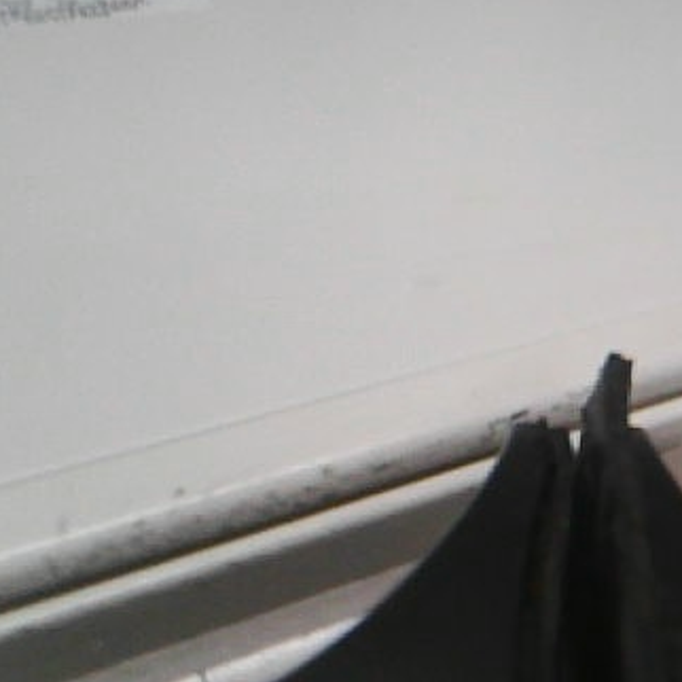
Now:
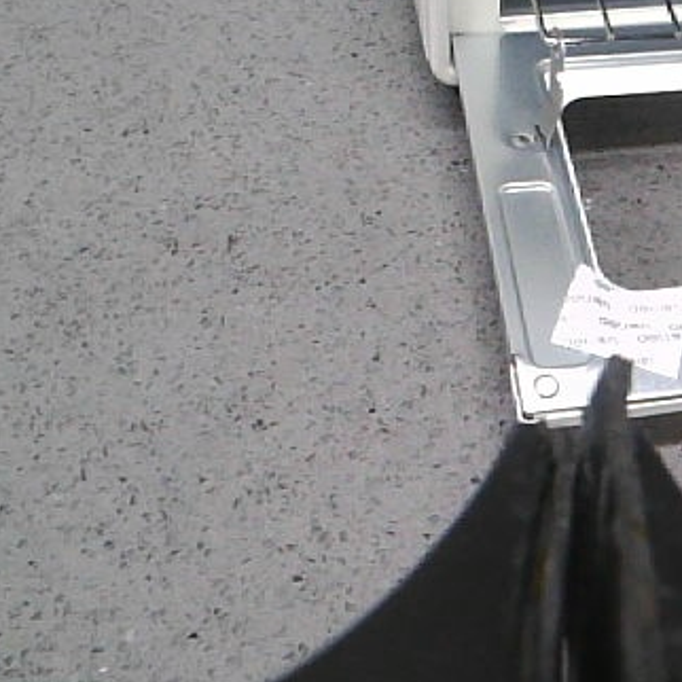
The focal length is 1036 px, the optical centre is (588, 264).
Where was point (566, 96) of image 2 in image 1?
out of view
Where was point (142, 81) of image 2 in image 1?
out of view
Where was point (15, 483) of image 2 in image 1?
out of view
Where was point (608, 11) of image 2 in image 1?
out of view
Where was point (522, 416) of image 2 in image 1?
out of view
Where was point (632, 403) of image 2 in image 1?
out of view
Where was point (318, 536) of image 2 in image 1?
out of view
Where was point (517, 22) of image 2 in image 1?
out of view
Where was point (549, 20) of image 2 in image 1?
out of view
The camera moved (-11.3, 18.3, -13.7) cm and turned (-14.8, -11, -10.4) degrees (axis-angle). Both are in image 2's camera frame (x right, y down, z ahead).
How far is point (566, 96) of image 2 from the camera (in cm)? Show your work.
In image 1: out of view, so can't triangulate
Depth: about 36.3 cm
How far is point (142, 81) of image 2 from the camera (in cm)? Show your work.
In image 1: out of view, so can't triangulate
Depth: about 40.6 cm
